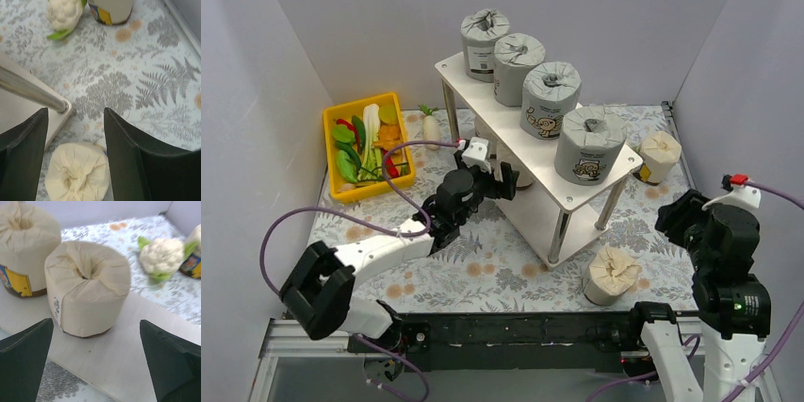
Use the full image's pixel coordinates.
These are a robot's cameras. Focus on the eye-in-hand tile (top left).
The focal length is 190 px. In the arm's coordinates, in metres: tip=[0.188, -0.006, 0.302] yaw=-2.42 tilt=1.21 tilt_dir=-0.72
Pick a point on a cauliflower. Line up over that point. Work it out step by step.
Cauliflower: pixel (63, 11)
Where the gripper would land: (117, 137)
Error right in the picture ≈ -0.103 m
Error up in the picture ≈ 0.295 m
Picture right, in the arm's axes = (cos(yaw), sin(yaw)) = (cos(-2.42), sin(-2.42)) = (-0.751, -0.661)
Picture up, in the arm's axes = (-sin(yaw), cos(yaw)) = (0.661, -0.751)
Move = error right × picture right + error up × picture up = -0.103 × (-0.751, -0.661) + 0.295 × (0.661, -0.751) = (0.272, -0.153) m
New position = tip + move = (0.188, -0.006) + (0.272, -0.153) = (0.460, -0.159) m
Distance to move = √(0.272² + (-0.153)²) = 0.312 m
Lined up before moving (within 0.02 m)? 0.312 ≥ 0.02, so no
